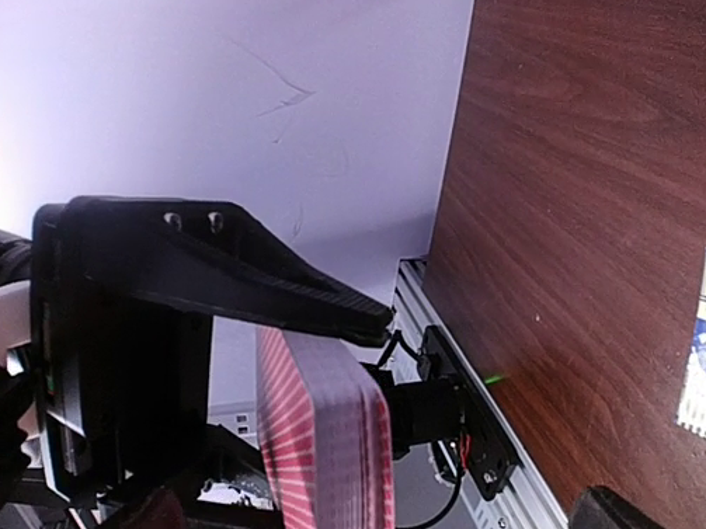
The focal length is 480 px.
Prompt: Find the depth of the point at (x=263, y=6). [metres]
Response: Roughly 0.422 metres from the viewpoint.

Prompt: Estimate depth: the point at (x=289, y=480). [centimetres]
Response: Depth: 10.8 centimetres.

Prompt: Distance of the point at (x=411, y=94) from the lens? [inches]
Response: About 19.6 inches from the camera.

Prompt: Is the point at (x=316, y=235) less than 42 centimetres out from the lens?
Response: No.

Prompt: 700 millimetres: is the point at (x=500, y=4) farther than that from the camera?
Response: No.

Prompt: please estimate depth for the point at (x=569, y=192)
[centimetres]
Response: Looks like 30.5 centimetres.

